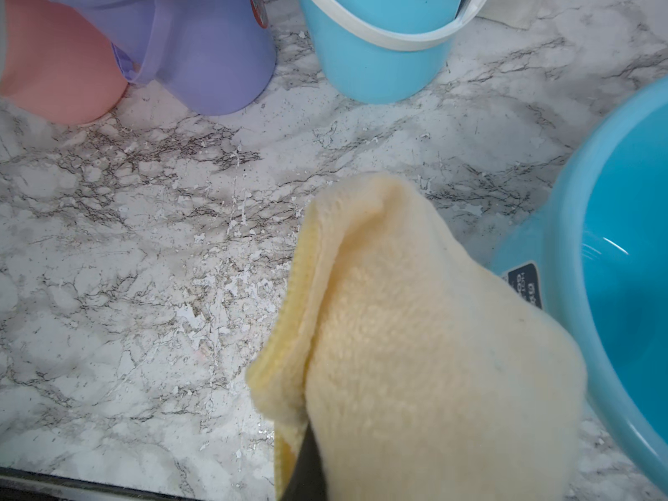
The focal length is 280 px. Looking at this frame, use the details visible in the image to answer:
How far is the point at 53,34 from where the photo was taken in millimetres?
314

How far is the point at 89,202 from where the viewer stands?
1.294 ft

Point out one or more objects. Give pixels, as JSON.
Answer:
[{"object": "cloth", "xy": [433, 338]}]

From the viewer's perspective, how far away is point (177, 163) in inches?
15.17

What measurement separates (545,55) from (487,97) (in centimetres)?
8.6

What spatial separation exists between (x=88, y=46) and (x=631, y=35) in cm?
66.1

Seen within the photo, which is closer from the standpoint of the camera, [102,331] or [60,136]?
[102,331]

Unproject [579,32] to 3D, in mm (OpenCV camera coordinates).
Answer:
(299, -248, 337)

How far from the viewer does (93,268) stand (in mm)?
373

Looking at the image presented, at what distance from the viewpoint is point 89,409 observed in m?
0.336

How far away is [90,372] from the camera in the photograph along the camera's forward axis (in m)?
0.345

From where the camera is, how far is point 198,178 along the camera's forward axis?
37.5 cm

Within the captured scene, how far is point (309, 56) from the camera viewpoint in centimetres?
38.7

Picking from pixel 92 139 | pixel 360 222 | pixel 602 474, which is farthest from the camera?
pixel 92 139

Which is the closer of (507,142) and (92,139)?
(507,142)

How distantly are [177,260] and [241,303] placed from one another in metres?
0.103

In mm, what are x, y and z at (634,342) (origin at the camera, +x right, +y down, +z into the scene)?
(287, 81, 265)

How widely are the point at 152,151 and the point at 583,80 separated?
556mm
